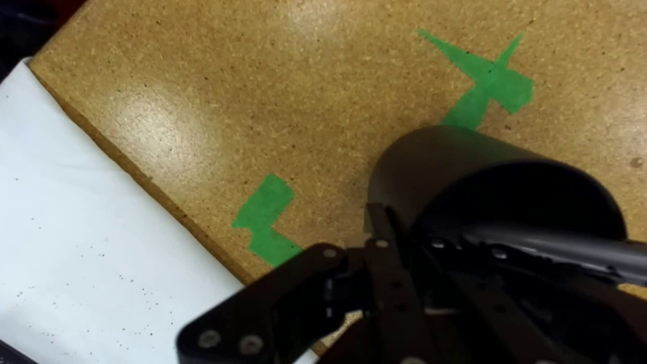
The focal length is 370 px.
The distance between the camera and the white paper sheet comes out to 27 cm.
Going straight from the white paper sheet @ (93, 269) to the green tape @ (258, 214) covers 13 cm.
